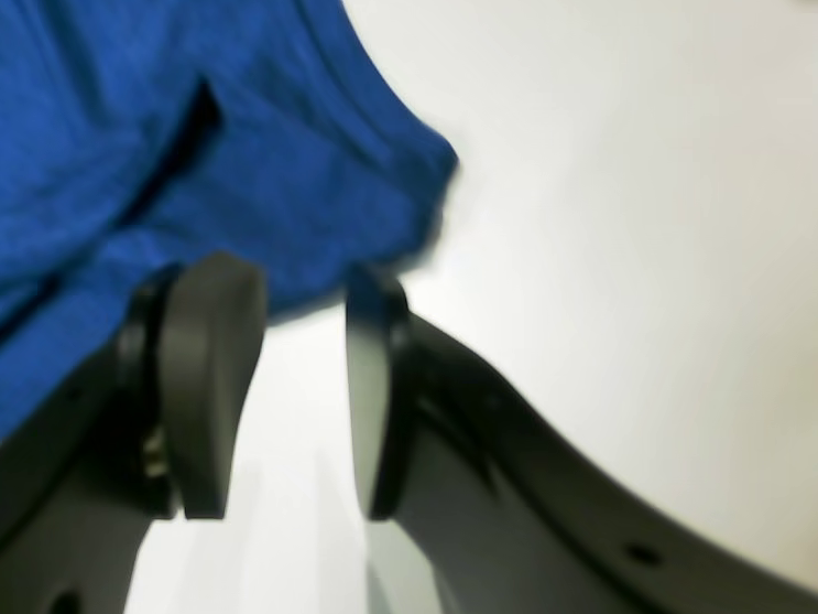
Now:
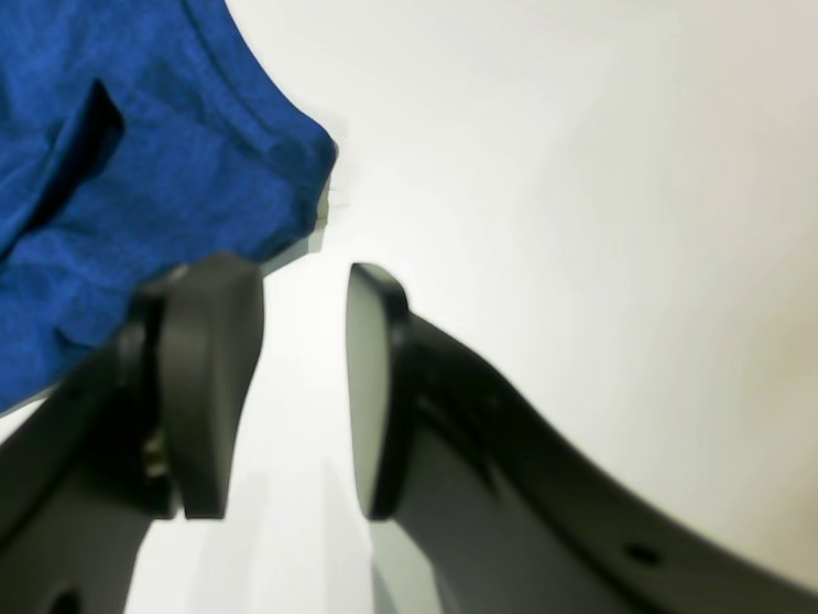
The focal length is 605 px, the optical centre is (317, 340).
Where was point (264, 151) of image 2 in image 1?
[380, 161]
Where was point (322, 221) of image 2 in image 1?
[437, 236]
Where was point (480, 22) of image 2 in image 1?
[625, 41]
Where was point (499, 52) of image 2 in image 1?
[645, 74]
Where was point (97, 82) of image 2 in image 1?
[201, 77]
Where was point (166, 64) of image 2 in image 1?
[273, 63]
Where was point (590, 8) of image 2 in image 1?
[751, 34]
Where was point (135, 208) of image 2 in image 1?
[234, 212]
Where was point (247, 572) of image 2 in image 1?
[339, 609]
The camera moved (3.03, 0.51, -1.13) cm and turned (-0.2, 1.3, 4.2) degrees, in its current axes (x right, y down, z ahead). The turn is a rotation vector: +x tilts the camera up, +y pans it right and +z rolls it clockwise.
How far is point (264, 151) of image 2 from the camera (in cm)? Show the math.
In image 1: (380, 161)
Lens distortion: small
With the camera's turn undone = (380, 161) rotated by (0.2, -1.3, -4.2) degrees = (353, 155)
Disparity in x = 353 - 264 = 89 px
Pixels from centre = 353 - 317 = 36 px
Depth = (focal length * move right - pixels from centre * move ahead) / disparity = (605 * 3.03 - 36 * (-1.13)) / 89 = (1833.15 - (-40.68)) / 89 = 1873.83 / 89 = 21.1 cm
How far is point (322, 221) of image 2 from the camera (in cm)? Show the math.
In image 1: (437, 236)
Lens distortion: small
With the camera's turn undone = (437, 236) rotated by (0.2, -1.3, -4.2) degrees = (415, 226)
Disparity in x = 415 - 322 = 93 px
Pixels from centre = 415 - 317 = 98 px
Depth = (focal length * move right - pixels from centre * move ahead) / disparity = (605 * 3.03 - 98 * (-1.13)) / 93 = (1833.15 - (-110.74)) / 93 = 1943.89 / 93 = 20.9 cm
